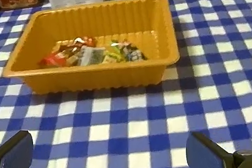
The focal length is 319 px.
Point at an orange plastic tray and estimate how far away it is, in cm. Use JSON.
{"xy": [110, 17], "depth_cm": 63.4}
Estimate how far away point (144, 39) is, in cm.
61.6
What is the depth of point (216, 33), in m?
0.596
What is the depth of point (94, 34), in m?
0.652
